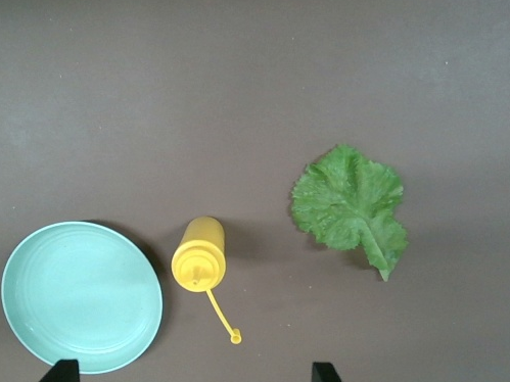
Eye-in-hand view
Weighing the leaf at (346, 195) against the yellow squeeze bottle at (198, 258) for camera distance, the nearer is the yellow squeeze bottle.
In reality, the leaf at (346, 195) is 5.6 in wide.
